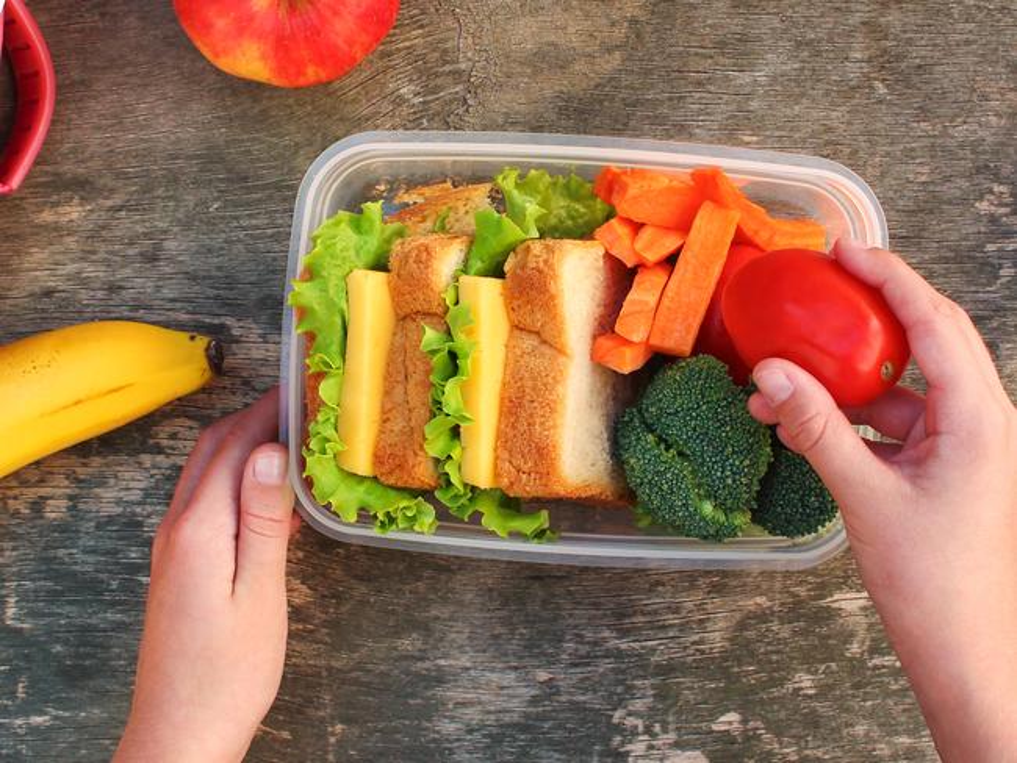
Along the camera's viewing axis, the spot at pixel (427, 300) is 50.1 cm out.
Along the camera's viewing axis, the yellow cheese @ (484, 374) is 49.6 cm out.
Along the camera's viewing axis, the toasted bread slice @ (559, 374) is 50.1 cm out.
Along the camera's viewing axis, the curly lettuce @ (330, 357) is 50.4 cm out.
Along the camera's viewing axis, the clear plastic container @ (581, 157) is 53.1 cm out.
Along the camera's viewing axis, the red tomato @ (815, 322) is 46.5 cm out.
